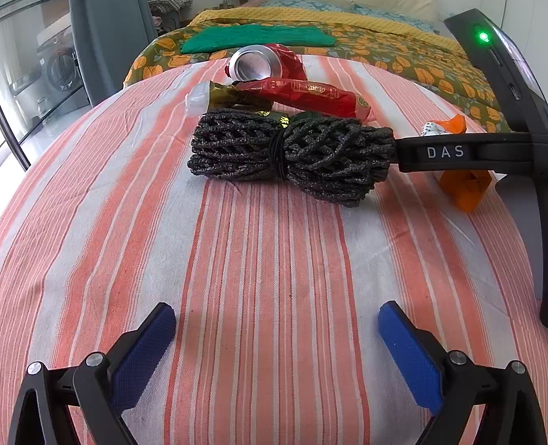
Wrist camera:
Is the gap between the camera and point [227, 375] smaller than 8 inches?
yes
If I'm looking through this camera, how far away is point [122, 102] (inches)? Just the number.
11.1
What's the depth to point [304, 432] (inches)? Just the number.
2.9
Which of the two, point [111, 393] or point [312, 251], is further from the camera?
point [312, 251]
How far back from the lens is point [374, 40] (inches)? Just the number.
22.7
Compute the depth of point [79, 133] in camera coordinates. Answer in inches. Just the number.
9.5
